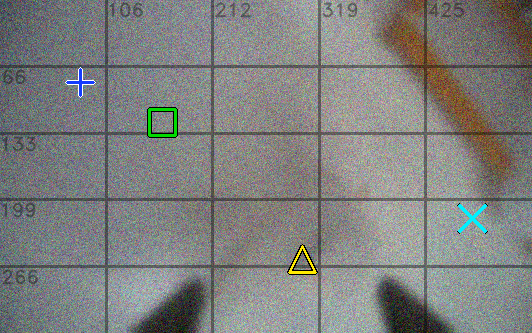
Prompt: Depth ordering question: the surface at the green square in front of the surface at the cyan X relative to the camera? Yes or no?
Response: yes

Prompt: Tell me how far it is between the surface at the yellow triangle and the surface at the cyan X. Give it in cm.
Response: 23.5 centimeters

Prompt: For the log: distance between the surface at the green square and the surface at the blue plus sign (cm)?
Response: It comes to 4.9 centimeters.

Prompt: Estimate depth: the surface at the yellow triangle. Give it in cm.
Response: Estimated at 15.5 centimeters.

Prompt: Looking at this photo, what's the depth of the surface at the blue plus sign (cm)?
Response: Around 11.5 centimeters.

